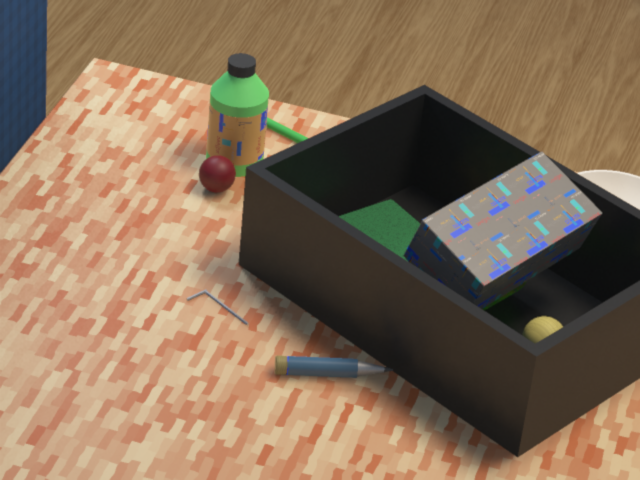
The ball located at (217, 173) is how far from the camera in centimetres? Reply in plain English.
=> From where the picture was taken, the ball located at (217, 173) is about 222 cm away.
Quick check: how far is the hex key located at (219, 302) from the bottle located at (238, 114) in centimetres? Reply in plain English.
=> The distance of the hex key located at (219, 302) from the bottle located at (238, 114) is about 24 cm.
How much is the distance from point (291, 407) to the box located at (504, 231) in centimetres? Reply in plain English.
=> In the real scene, point (291, 407) and the box located at (504, 231) are separated by 26 cm, point to point.
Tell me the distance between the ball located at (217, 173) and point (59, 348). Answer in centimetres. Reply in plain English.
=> Going straight from the ball located at (217, 173) to point (59, 348) covers 31 cm.
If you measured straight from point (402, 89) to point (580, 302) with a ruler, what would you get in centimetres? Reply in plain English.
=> The vector from point (402, 89) to point (580, 302) has a length of 189 cm.
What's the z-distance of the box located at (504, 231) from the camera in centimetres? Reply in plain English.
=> Measured from the camera, the box located at (504, 231) is 201 cm away.
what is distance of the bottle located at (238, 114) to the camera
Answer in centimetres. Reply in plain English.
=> The bottle located at (238, 114) is at a depth of 222 cm.
